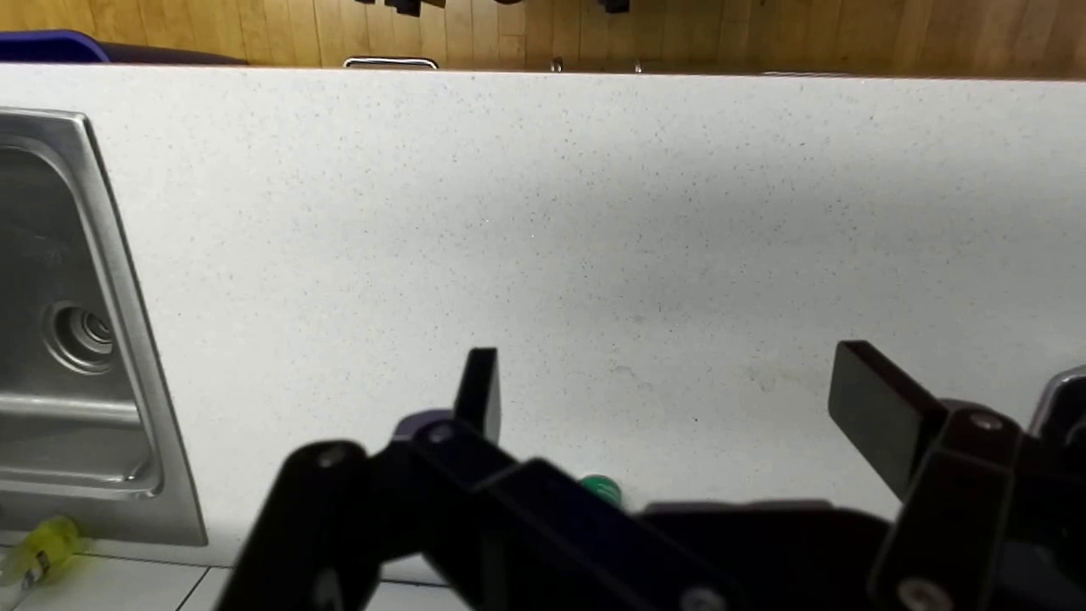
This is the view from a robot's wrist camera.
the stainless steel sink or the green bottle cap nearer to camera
the green bottle cap
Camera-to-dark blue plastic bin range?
0.915 m
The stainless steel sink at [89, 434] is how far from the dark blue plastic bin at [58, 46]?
0.571 m
